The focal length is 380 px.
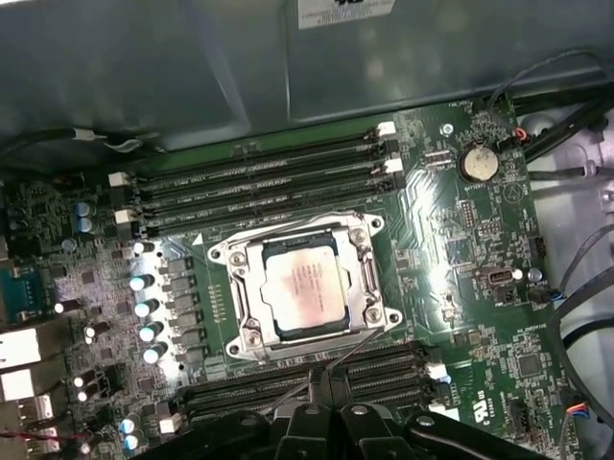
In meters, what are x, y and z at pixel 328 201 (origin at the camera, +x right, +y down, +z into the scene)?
(0.013, -0.019, 0.221)

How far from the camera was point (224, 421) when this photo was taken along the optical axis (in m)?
0.102

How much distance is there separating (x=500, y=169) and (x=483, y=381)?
128 mm

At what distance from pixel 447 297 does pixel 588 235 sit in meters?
0.106

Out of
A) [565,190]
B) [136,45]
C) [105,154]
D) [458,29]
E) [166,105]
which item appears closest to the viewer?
[136,45]

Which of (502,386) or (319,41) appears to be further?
(502,386)

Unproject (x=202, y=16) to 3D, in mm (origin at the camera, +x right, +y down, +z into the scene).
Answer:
(-30, -63, 108)

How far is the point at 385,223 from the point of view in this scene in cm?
22.5

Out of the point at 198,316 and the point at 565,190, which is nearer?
the point at 198,316

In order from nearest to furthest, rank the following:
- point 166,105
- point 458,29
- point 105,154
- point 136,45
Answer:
point 136,45
point 458,29
point 166,105
point 105,154

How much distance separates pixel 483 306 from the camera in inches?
8.91

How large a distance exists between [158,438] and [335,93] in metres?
0.215

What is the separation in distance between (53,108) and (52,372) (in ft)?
0.471

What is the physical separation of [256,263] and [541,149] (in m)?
0.192

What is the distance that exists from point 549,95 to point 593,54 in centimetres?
5.4

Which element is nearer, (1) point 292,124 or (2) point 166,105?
(2) point 166,105

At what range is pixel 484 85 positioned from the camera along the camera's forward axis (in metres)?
0.216

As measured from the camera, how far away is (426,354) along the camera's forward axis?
0.686 ft

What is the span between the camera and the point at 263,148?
0.731 feet

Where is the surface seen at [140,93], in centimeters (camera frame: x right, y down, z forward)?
(-6.6, -5.6, 15.0)

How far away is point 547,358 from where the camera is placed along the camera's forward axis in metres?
0.227

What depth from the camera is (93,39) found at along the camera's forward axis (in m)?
0.111

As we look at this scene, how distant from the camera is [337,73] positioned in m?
0.163
